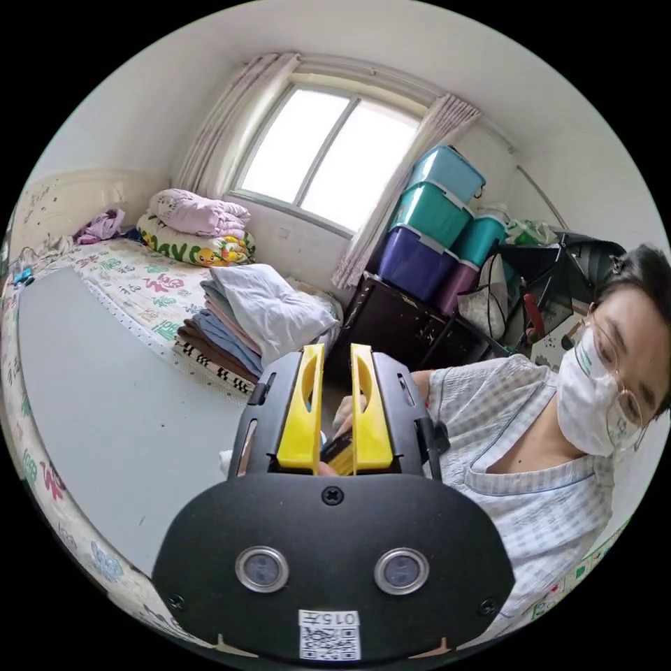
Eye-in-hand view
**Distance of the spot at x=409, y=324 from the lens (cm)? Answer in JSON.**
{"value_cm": 123}

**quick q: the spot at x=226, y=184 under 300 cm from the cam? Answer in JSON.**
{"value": true}

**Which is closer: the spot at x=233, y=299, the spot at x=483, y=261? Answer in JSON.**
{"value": "spot at x=233, y=299"}

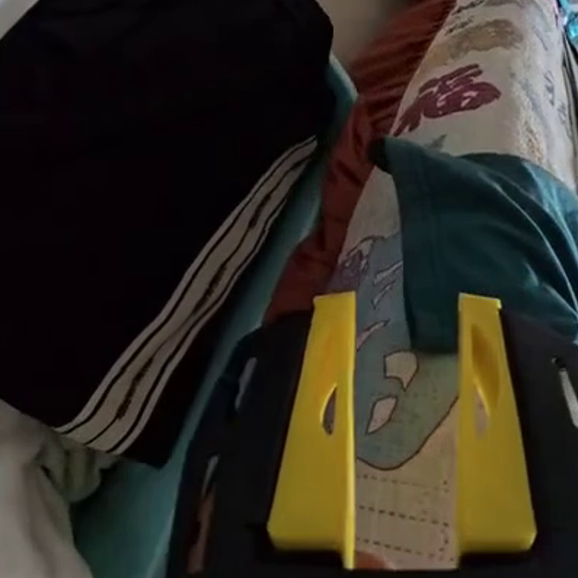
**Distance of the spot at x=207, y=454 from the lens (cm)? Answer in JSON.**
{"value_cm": 8}

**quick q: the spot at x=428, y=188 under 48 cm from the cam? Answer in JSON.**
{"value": true}

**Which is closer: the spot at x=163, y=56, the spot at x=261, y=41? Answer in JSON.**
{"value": "spot at x=163, y=56"}

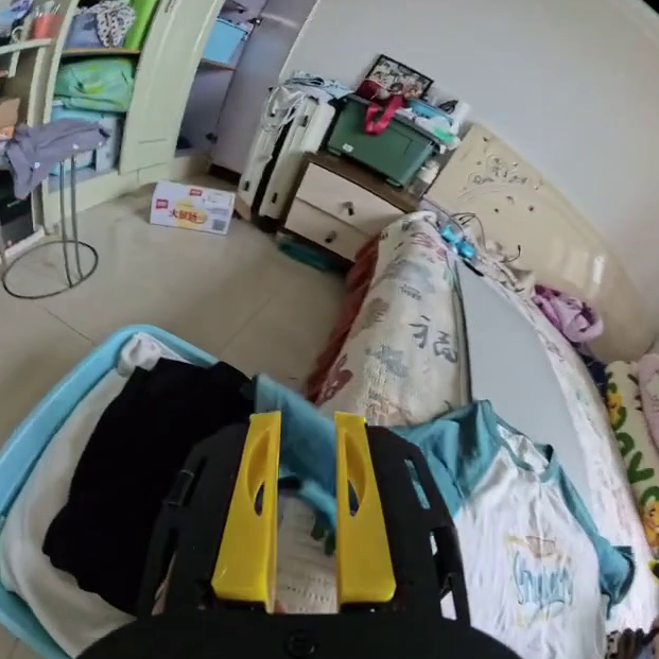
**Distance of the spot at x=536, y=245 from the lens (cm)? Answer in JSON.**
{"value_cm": 167}

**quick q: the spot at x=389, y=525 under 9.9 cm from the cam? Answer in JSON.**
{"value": true}

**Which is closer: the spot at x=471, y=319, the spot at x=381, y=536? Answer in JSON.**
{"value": "spot at x=381, y=536"}

